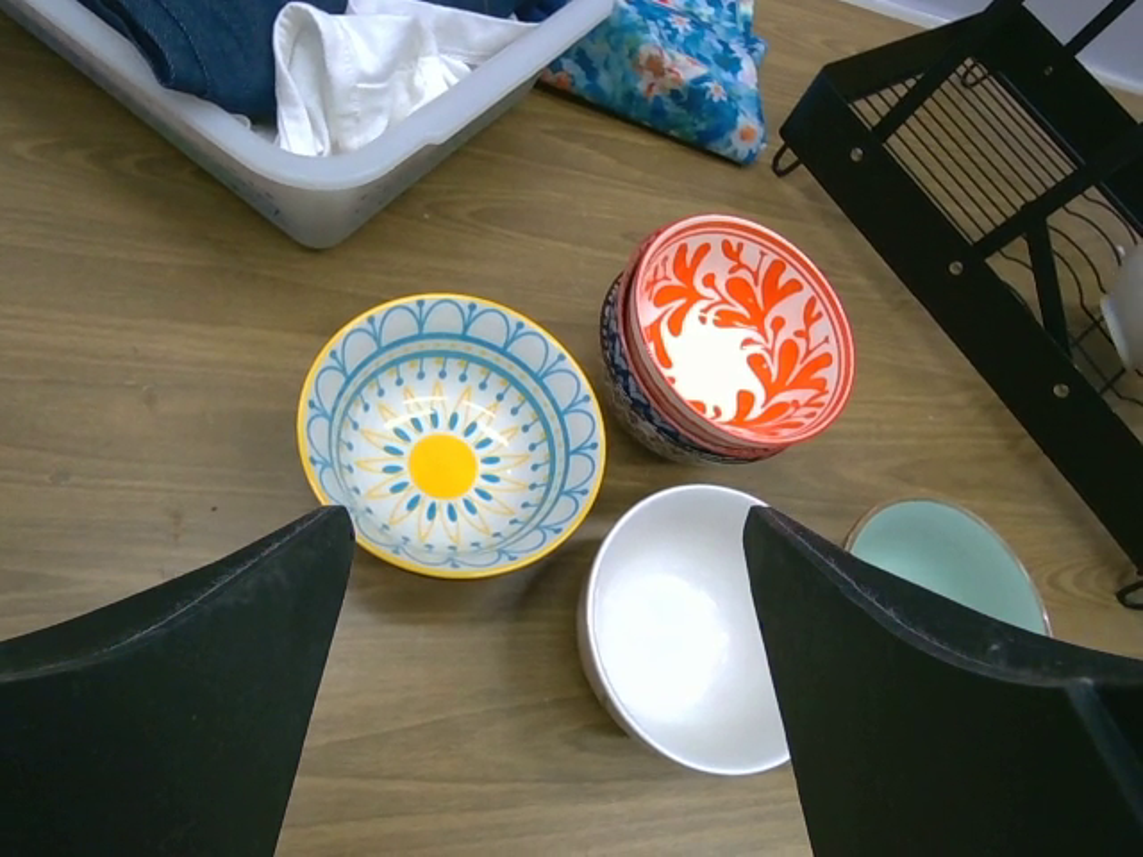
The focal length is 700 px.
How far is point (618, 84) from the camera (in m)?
0.442
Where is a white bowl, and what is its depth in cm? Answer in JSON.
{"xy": [672, 650], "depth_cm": 32.6}
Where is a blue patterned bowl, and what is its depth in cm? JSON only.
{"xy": [450, 424], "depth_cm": 32.3}
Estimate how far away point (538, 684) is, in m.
0.315
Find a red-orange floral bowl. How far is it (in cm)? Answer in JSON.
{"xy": [743, 338], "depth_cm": 36.3}
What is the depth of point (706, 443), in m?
0.307
